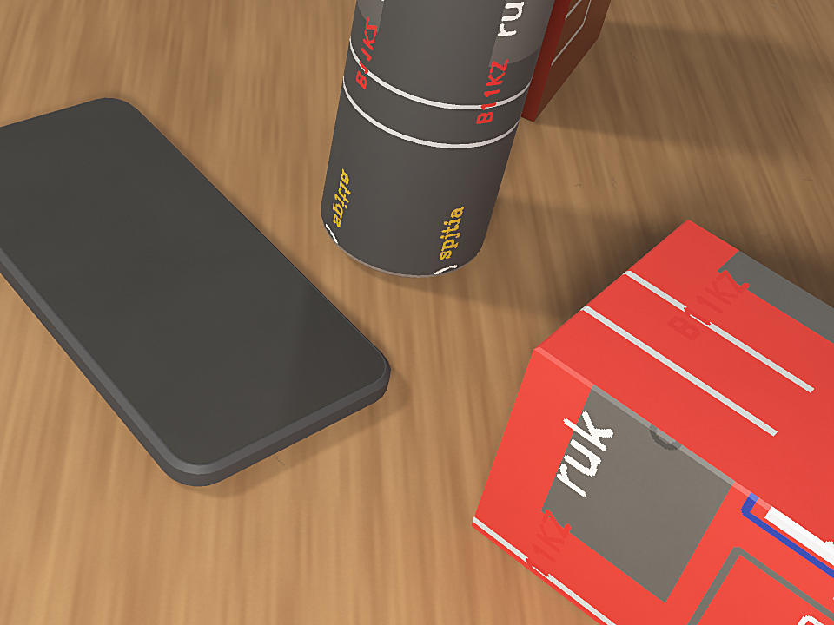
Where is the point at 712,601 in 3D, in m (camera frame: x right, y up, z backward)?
(0.066, -0.065, -0.288)

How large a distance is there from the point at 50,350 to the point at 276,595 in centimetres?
9.7

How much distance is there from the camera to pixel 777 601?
0.276 meters

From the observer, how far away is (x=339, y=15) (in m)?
0.498

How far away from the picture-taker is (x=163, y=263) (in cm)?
36.9

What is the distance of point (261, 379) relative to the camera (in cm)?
34.4

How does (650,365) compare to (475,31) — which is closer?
(650,365)

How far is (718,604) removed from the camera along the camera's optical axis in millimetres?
287

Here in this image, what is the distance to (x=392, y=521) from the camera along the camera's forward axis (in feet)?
1.080

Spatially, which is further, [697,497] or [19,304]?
[19,304]

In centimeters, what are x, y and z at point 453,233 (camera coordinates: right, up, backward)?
(1.1, 2.4, -38.3)

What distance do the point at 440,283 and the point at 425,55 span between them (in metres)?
0.084

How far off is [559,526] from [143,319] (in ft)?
0.417

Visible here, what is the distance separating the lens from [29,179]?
0.385 m

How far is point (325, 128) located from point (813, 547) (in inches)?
9.49

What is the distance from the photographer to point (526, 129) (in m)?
0.466

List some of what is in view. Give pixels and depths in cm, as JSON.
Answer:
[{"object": "phone", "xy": [171, 295], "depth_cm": 36.1}]
